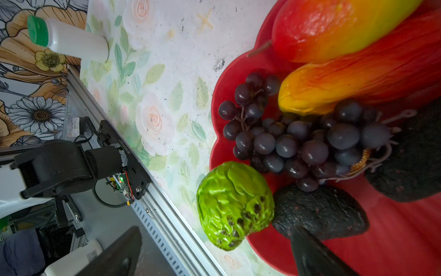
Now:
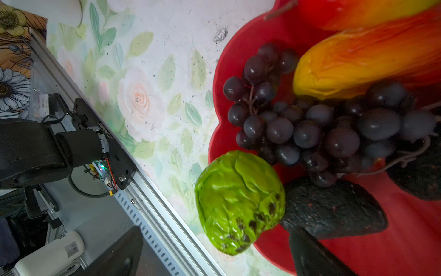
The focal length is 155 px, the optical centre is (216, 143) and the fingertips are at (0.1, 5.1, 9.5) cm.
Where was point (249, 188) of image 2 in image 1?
[238, 191]
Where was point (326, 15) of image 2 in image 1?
[292, 53]
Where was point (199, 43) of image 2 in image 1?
[201, 71]
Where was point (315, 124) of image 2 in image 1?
[293, 137]
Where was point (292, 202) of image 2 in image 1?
[281, 206]
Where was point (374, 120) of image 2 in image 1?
[338, 132]
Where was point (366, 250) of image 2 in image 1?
[358, 252]
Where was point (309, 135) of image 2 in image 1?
[288, 147]
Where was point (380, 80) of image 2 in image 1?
[343, 99]
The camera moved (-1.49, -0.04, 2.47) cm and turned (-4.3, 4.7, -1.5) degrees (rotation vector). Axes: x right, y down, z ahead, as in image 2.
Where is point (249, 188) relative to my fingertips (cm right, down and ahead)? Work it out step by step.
In image 1: (238, 191)
Lens distortion: small
With the camera's turn undone = (238, 191) rotated by (4.3, -4.7, 1.5) degrees = (224, 179)
Shift in x = 224 - 249 = -25 px
Pixels from centre = 224 - 216 = 8 px
Depth = (focal length * move right - pixels from centre * move ahead) / shift = (155 * (-1.49) - 8 * 2.47) / (-25) = (-230.95 - 19.76) / (-25) = -250.71 / (-25) = 10.0 cm
Right of the camera: about 2.1 cm
Down from the camera: about 2.7 cm
Offset = (right, down, depth) - fingertips = (2.1, 2.7, 10.0) - (0.1, 5.1, 9.5) = (2.0, -2.4, 0.5) cm
Between the fingers? no
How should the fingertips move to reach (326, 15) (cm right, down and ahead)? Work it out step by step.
In image 1: (292, 53)
Lens distortion: small
With the camera's turn undone = (292, 53) rotated by (4.3, -4.7, 1.5) degrees = (282, 42)
Shift in x = 282 - 326 = -44 px
Pixels from centre = 282 - 216 = 66 px
Depth = (focal length * move right - pixels from centre * move ahead) / shift = (155 * (-1.49) - 66 * 2.47) / (-44) = (-230.95 - 163.02) / (-44) = -393.97 / (-44) = 9.0 cm
Right of the camera: about 6.4 cm
Down from the camera: about -6.9 cm
Offset = (right, down, depth) - fingertips = (6.4, -6.9, 9.0) - (0.1, 5.1, 9.5) = (6.3, -12.0, -0.5) cm
Between the fingers? no
